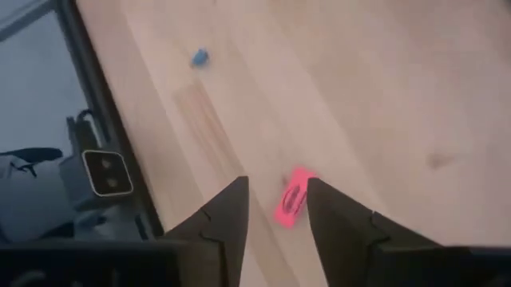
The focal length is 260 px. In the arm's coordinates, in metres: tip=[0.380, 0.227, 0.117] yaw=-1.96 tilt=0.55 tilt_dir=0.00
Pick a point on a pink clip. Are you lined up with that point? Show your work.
Pink clip: pixel (291, 196)
Going straight down, the gripper lands at: (297, 184)
Error right in the picture ≈ -0.006 m
Error up in the picture ≈ -0.010 m
Picture right, in the arm's axes = (cos(yaw), sin(yaw)) = (cos(-1.96), sin(-1.96)) = (-0.379, -0.925)
Picture up, in the arm's axes = (-sin(yaw), cos(yaw)) = (0.925, -0.379)
Move = error right × picture right + error up × picture up = -0.006 × (-0.379, -0.925) + (-0.010) × (0.925, -0.379) = (-0.007, 0.009) m
Goal = tip + move = (0.380, 0.227) + (-0.007, 0.009) = (0.373, 0.236) m
Length of the move = √((-0.007)² + 0.009²) = 0.011 m
Lined up (within 0.02 m)? 0.011 < 0.02, so yes
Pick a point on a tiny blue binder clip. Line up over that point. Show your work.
Tiny blue binder clip: pixel (200, 57)
Going straight down, the gripper lands at: (297, 184)
Error right in the picture ≈ -0.093 m
Error up in the picture ≈ 0.124 m
Picture right, in the arm's axes = (cos(yaw), sin(yaw)) = (cos(-1.96), sin(-1.96)) = (-0.379, -0.925)
Picture up, in the arm's axes = (-sin(yaw), cos(yaw)) = (0.925, -0.379)
Move = error right × picture right + error up × picture up = -0.093 × (-0.379, -0.925) + 0.124 × (0.925, -0.379) = (0.150, 0.039) m
Goal = tip + move = (0.380, 0.227) + (0.150, 0.039) = (0.530, 0.266) m
Length of the move = √(0.150² + 0.039²) = 0.155 m
Lined up to begin with (within 0.02 m)? 0.155 ≥ 0.02, so no
